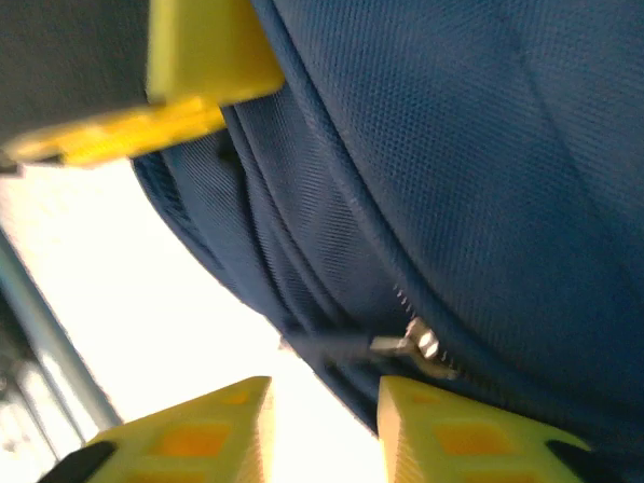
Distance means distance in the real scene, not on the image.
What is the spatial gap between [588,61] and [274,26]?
5.4 cm

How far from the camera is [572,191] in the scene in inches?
2.65

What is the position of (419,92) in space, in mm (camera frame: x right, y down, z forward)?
(16, -25, 71)

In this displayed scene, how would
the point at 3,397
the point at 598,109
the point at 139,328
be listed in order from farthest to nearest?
the point at 3,397
the point at 139,328
the point at 598,109

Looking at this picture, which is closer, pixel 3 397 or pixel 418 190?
pixel 418 190

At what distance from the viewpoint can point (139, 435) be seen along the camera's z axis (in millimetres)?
66

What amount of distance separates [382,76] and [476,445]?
64mm

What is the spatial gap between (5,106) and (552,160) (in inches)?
3.48

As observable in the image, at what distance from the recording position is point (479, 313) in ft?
0.25

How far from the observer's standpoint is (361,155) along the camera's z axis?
0.07 meters

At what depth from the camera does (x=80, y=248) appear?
10.59 inches

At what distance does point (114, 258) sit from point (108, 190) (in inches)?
1.67

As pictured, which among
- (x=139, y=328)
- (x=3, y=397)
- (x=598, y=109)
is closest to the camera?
(x=598, y=109)

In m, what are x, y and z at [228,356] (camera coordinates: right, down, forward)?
(-0.048, 0.058, 0.214)

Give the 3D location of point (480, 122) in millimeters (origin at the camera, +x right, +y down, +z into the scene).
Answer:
(27, -20, 71)

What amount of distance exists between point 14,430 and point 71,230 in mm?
154

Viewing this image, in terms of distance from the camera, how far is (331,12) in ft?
0.23

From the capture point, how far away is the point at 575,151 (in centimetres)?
6.6

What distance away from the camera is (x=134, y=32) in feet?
0.23

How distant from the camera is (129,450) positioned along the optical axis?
0.202 feet

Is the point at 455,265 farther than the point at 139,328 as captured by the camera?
No

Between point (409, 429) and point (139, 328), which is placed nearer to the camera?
point (409, 429)

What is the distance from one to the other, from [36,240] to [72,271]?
4.6 cm
